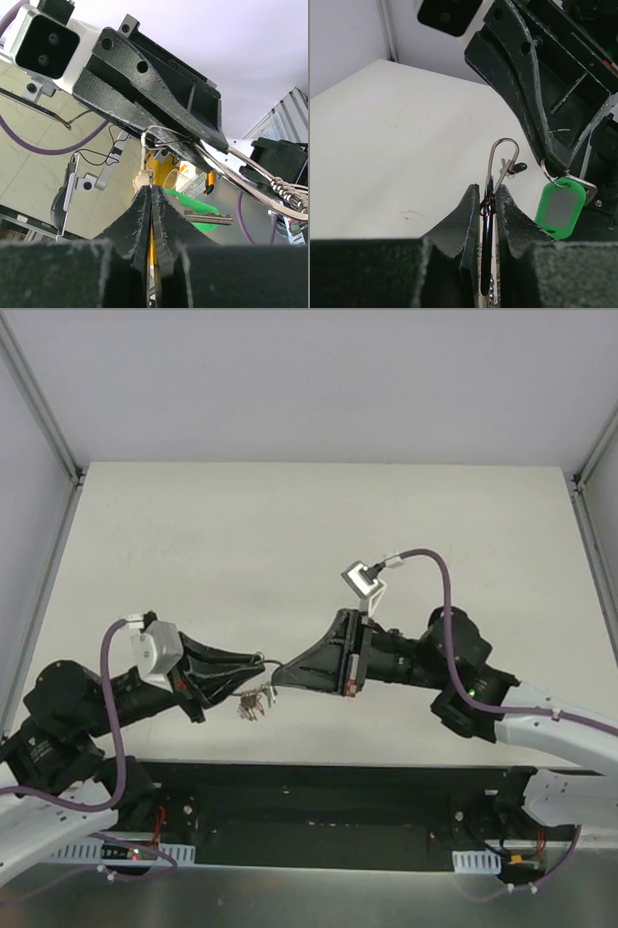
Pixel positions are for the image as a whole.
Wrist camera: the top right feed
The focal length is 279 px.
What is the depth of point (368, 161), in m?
0.602
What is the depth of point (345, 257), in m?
0.032
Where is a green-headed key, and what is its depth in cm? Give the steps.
Pixel: (562, 207)
Endpoints: (541, 196), (579, 214)
Apparent size = sqrt((579 - 541)^2 + (214 - 196)^2) = 42 px
True size ≈ 2.1 cm
Depth = focal length * true size / apparent size = 279 * 2.1 / 42 = 13.9 cm
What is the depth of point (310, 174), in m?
0.568
